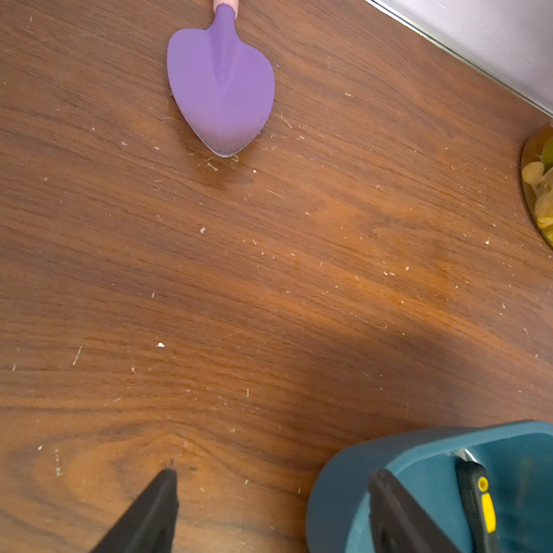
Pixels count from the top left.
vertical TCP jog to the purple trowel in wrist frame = 12.0 cm up
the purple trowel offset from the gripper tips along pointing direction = 19.1 cm
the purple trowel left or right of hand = left
